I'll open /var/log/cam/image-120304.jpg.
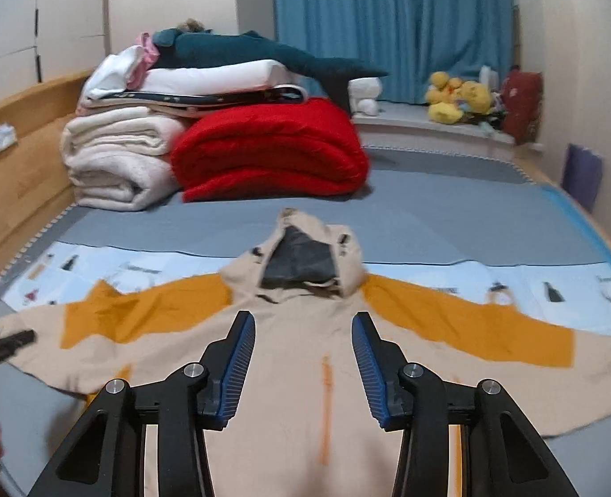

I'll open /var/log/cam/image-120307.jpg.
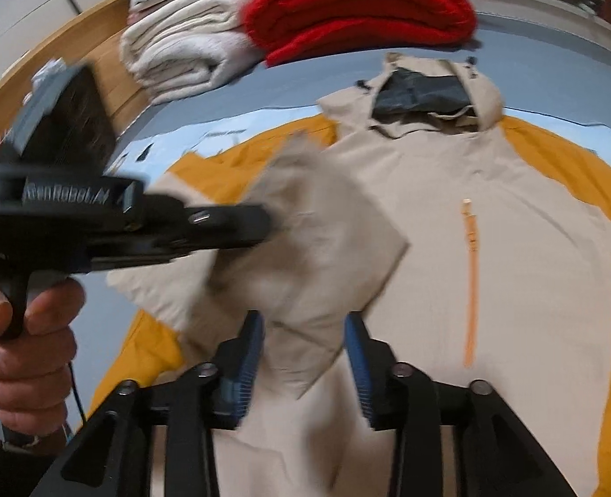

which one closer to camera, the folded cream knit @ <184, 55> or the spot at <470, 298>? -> the spot at <470, 298>
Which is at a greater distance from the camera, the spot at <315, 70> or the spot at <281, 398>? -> the spot at <315, 70>
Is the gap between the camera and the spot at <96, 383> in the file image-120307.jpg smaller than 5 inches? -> no
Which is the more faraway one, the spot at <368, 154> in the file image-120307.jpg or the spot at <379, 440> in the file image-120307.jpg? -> the spot at <368, 154> in the file image-120307.jpg
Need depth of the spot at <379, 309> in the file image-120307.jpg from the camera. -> 8.4 inches
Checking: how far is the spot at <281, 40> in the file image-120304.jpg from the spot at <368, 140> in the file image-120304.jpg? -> 39.7 inches
